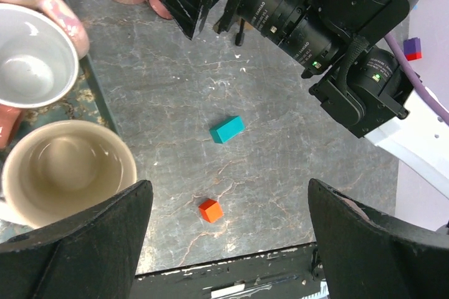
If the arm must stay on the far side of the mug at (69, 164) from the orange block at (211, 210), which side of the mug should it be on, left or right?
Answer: left
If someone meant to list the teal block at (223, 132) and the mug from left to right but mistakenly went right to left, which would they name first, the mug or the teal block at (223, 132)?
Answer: the teal block
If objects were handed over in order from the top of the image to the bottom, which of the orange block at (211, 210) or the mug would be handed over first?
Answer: the mug
